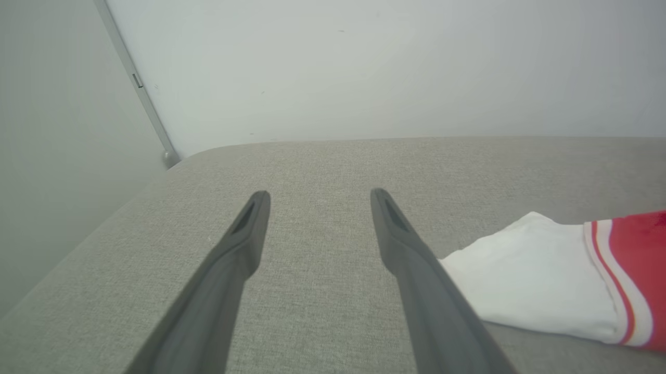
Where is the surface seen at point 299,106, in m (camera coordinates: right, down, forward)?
(-0.081, -0.181, 0.641)

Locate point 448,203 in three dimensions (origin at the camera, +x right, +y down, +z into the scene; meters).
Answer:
(0.123, 0.027, 0.268)

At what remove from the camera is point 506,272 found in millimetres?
192

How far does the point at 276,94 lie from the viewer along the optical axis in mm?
634

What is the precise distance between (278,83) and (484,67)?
458 millimetres

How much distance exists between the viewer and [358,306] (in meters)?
0.19

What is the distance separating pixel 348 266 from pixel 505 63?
55.4 cm

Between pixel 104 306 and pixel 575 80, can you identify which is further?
pixel 575 80

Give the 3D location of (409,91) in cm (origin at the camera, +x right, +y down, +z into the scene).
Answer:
(17.6, -19.8, 57.8)

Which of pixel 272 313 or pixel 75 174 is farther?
pixel 75 174

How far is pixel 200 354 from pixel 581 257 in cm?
26.3

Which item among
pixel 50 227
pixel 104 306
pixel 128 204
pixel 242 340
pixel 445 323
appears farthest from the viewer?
pixel 50 227

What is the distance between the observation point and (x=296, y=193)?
12.37 inches

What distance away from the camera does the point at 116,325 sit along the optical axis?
198 mm

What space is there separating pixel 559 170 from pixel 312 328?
33.5cm

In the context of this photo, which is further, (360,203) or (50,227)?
(50,227)

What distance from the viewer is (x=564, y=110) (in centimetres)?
54.4

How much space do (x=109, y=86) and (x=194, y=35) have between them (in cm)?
23.8

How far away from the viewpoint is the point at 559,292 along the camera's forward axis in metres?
0.17

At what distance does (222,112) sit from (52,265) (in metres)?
0.49

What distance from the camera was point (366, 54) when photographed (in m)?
0.55

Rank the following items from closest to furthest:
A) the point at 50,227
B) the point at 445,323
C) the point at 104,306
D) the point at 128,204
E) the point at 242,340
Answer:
the point at 445,323
the point at 242,340
the point at 104,306
the point at 128,204
the point at 50,227

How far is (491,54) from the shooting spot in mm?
512
